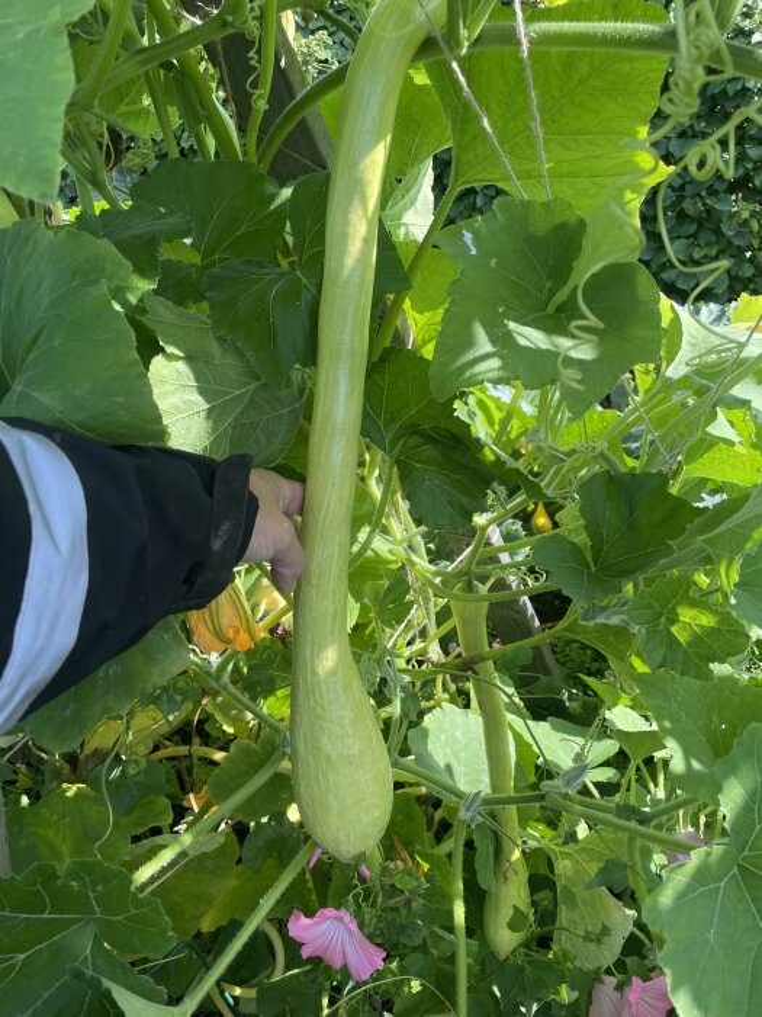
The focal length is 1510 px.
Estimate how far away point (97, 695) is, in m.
1.28
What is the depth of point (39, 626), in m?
1.07
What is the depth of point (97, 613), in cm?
110.8
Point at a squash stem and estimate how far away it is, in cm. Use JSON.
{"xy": [621, 825], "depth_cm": 127.3}
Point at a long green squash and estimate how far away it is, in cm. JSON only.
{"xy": [500, 783], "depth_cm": 158.9}
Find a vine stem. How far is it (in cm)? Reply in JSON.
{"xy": [412, 272], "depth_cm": 135.3}
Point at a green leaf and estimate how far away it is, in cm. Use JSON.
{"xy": [539, 308], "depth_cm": 120.3}
